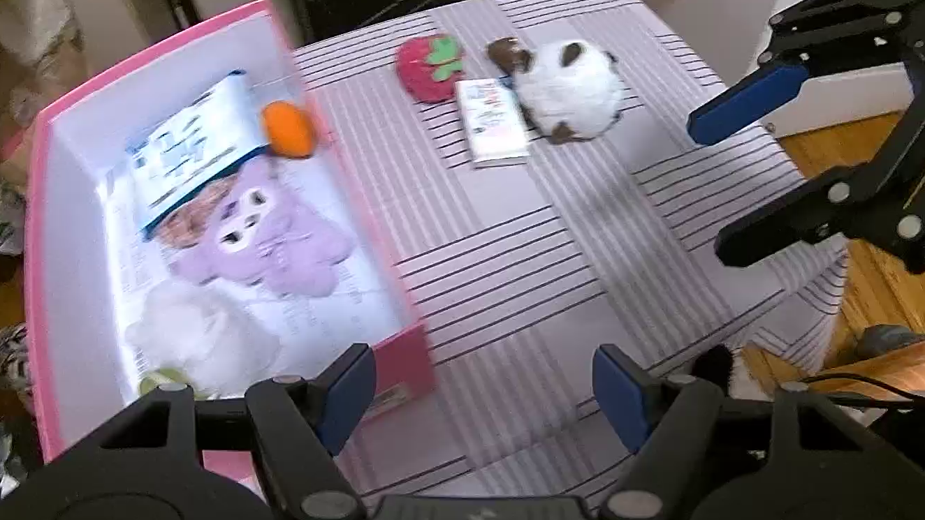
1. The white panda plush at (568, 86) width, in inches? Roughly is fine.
approximately 3 in
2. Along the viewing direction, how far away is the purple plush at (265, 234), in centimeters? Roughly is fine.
approximately 32 cm
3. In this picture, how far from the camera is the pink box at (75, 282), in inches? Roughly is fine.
approximately 11 in
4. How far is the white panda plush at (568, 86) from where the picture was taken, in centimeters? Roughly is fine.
approximately 36 cm
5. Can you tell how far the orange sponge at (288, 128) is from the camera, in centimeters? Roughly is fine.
approximately 37 cm
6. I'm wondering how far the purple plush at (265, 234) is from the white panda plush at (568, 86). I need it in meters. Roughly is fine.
approximately 0.23 m
